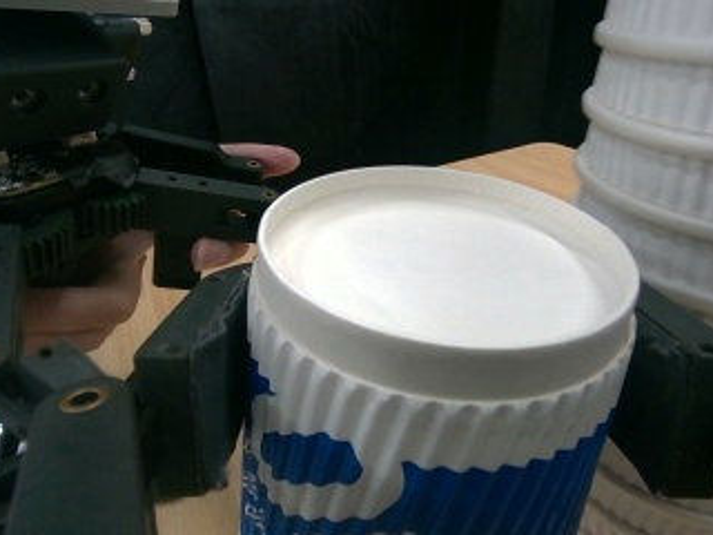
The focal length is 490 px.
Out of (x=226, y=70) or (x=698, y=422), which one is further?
(x=226, y=70)

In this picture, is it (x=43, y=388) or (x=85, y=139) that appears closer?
(x=43, y=388)

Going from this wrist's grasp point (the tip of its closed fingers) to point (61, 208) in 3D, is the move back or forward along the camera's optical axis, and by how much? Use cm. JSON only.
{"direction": "forward", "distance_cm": 3.2}

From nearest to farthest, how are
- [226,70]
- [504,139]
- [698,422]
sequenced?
1. [698,422]
2. [226,70]
3. [504,139]

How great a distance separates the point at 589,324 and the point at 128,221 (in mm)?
141

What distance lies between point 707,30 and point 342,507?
0.095 meters

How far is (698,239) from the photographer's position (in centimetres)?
8.8

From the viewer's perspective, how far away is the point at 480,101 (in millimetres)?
1427

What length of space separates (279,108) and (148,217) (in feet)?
3.696

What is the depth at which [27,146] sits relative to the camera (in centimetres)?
13.7

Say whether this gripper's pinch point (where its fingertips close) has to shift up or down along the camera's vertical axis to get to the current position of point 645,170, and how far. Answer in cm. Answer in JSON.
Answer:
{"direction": "up", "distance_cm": 2.5}

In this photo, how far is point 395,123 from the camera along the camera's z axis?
1370 mm

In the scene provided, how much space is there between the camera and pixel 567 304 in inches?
2.62

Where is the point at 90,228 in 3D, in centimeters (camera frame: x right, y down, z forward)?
(-8.2, -1.2, 15.1)

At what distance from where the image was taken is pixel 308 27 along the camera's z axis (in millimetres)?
1159

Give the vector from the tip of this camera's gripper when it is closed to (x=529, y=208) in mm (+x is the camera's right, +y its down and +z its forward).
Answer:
(20, -18, -22)

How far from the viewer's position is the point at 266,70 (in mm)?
1166

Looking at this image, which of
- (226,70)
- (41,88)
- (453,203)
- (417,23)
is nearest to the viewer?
(453,203)

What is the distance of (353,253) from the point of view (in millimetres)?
76

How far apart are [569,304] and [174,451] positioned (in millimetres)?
58

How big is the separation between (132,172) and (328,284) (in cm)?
11.7

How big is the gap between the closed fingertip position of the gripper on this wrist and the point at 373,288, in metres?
0.046

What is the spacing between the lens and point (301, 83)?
1.211m

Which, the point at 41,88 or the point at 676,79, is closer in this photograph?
the point at 676,79

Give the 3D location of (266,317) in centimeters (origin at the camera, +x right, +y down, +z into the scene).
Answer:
(-1.2, 0.7, 6.7)

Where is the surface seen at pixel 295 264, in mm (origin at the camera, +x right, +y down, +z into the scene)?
(-9, 0, 71)

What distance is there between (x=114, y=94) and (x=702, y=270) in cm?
15.5
